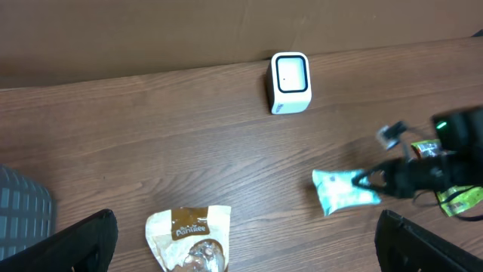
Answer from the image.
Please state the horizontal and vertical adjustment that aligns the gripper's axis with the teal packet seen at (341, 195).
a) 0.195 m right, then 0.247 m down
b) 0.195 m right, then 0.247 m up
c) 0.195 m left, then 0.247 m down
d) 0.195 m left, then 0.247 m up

a

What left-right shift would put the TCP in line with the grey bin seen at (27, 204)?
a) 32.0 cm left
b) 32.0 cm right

a

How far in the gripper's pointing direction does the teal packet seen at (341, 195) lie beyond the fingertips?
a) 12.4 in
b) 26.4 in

a

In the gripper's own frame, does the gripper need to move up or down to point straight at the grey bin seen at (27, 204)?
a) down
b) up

a

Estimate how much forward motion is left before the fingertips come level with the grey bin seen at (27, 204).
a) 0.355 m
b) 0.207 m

b

